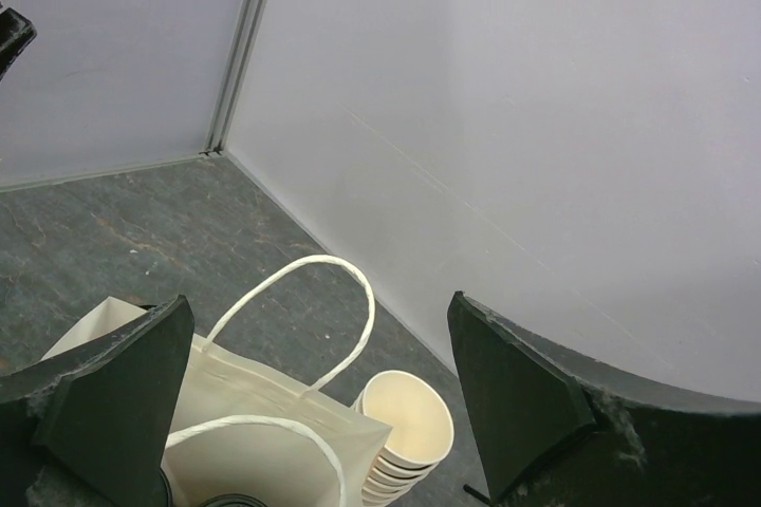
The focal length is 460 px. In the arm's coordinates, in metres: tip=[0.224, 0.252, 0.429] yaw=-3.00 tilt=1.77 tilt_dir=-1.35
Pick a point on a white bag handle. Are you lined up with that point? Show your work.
White bag handle: at (235, 419)
Where the gripper would land if lowered straight down: (253, 426)
Error right in the picture ≈ -0.008 m
Error up in the picture ≈ 0.004 m
Picture right, in the arm's axes = (cos(yaw), sin(yaw)) = (cos(-3.00), sin(-3.00)) = (-0.990, -0.141)
Picture up, in the arm's axes = (-sin(yaw), cos(yaw)) = (0.141, -0.990)
Move = error right * picture right + error up * picture up = -0.008 * (-0.990, -0.141) + 0.004 * (0.141, -0.990) = (0.008, -0.003) m
New position = tip + move = (0.224, 0.252) + (0.008, -0.003) = (0.232, 0.249) m
Distance to move = sqrt(0.008^2 + (-0.003)^2) = 0.009 m
Lined up (within 0.02 m)? 0.009 < 0.02, so yes
